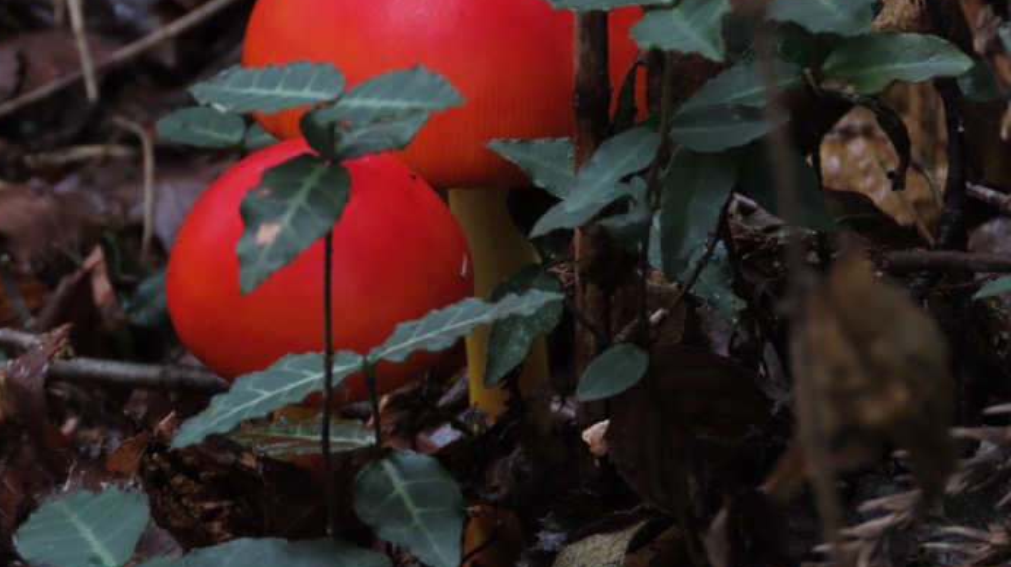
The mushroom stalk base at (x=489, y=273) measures 0.018m across.
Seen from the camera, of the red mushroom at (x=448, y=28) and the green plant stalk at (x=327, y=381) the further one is the red mushroom.
